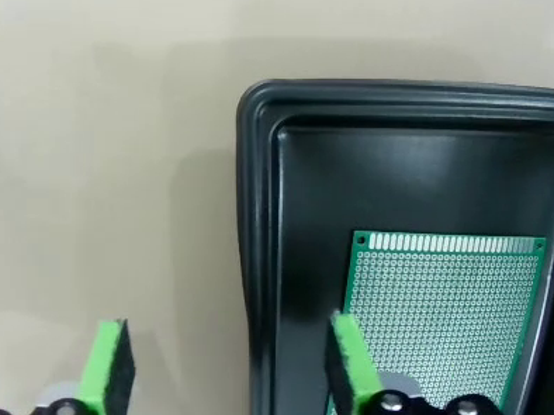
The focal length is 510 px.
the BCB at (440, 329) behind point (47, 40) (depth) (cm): 3.8
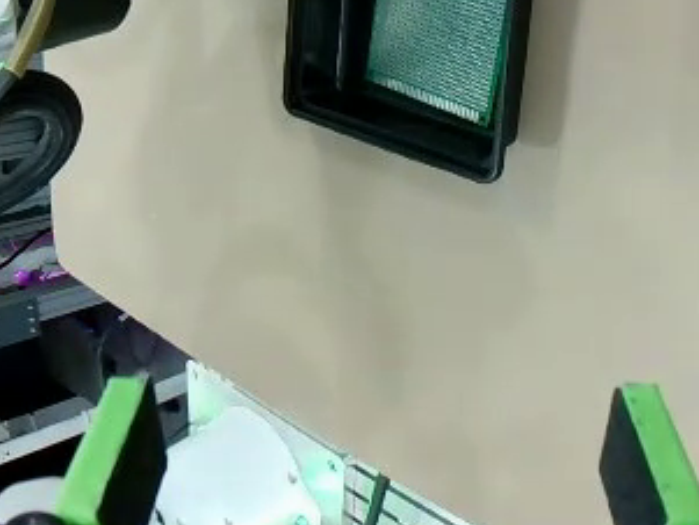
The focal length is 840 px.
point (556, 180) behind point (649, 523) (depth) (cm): 24.5
